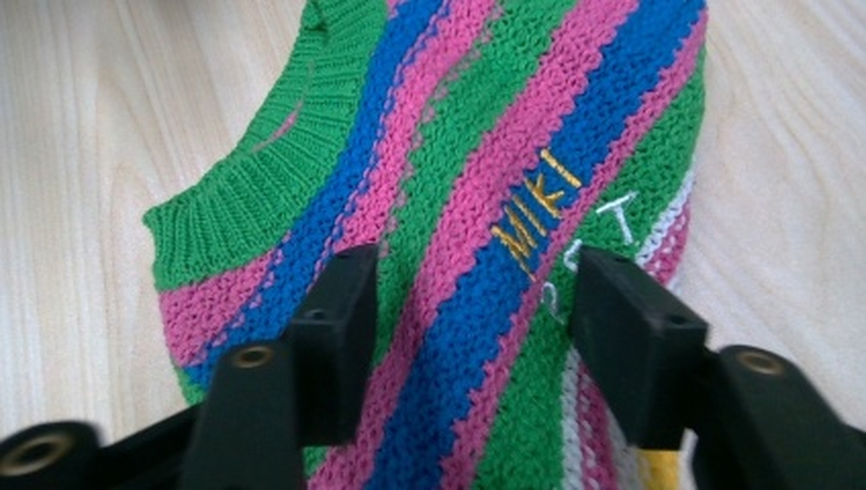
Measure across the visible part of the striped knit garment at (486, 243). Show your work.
Physical span ~ 12.4 cm
Edge pixels: (156, 243), (683, 243)
Span in pixels = 683 - 156 = 527 px
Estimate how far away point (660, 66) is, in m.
0.096
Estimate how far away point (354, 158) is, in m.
0.110
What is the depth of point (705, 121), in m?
0.131
